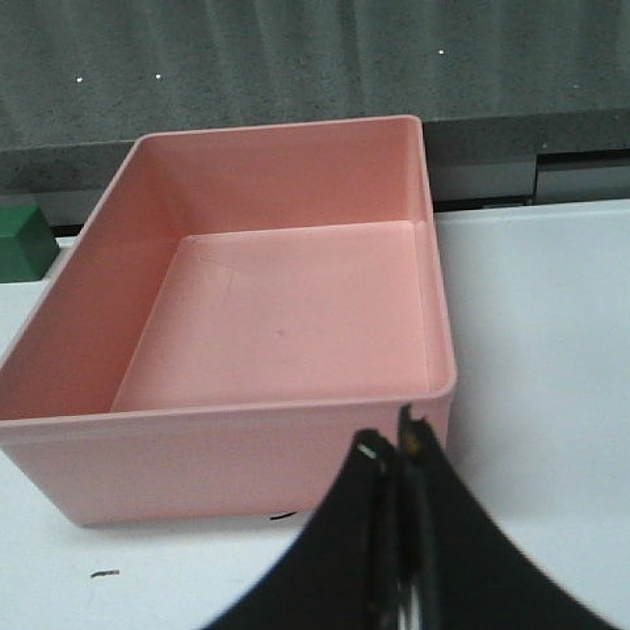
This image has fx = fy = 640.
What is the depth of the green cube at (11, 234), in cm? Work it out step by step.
Real span ≈ 6.4 cm
Edge pixels: (10, 207), (15, 281)
Apparent span = √((15 − 10)² + (281 − 207)²) = 74 px
Depth = focal length × real span ÷ apparent span = 640 × 6.4 ÷ 74 = 55.4 cm
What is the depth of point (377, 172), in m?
0.563
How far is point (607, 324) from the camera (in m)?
0.476
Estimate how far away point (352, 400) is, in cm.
30.4
